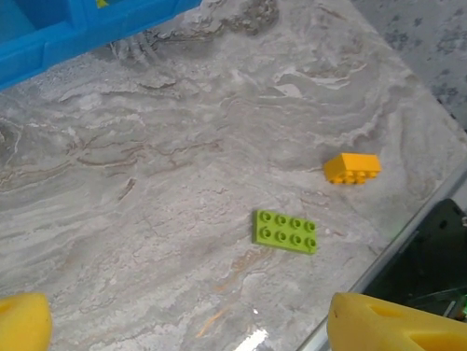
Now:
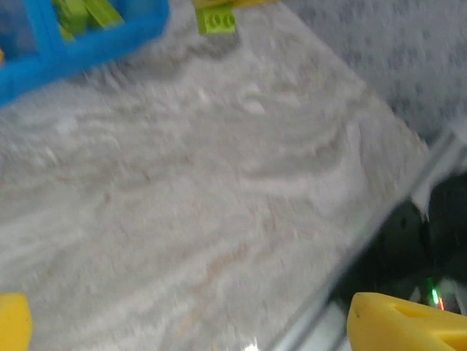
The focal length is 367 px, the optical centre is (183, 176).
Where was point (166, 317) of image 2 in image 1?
[188, 315]
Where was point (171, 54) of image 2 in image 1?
[204, 28]
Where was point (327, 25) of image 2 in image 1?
[372, 2]
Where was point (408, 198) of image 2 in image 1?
[449, 196]
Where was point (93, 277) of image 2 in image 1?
[113, 269]
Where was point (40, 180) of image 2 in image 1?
[60, 161]
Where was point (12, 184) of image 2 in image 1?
[31, 164]
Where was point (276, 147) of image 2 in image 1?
[311, 136]
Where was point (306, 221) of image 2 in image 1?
[339, 218]
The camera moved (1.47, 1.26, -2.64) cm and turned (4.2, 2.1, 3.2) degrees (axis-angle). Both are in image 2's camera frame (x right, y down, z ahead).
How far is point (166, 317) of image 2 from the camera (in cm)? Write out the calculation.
In image 1: (188, 315)
Lens distortion: small
Without the rotation = (188, 315) rotated by (-4.2, -2.1, -3.2) degrees = (183, 347)
Parallax in y = 347 − 317 = 30 px
Pixels from centre = 347 − 176 = 171 px
Depth = (focal length × move down − pixels from centre × move ahead) / parallax = (367 × 1.26 − 171 × (-2.64)) / 30 = (462.42 − (-451.44)) / 30 = 913.86 / 30 = 30.5 cm
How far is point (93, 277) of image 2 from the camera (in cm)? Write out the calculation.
In image 1: (113, 269)
Lens distortion: small
Without the rotation = (113, 269) rotated by (-4.2, -2.1, -3.2) degrees = (103, 303)
Parallax in y = 303 − 277 = 26 px
Pixels from centre = 303 − 176 = 127 px
Depth = (focal length × move down − pixels from centre × move ahead) / parallax = (367 × 1.26 − 127 × (-2.64)) / 26 = (462.42 − (-335.28)) / 26 = 797.7 / 26 = 30.7 cm
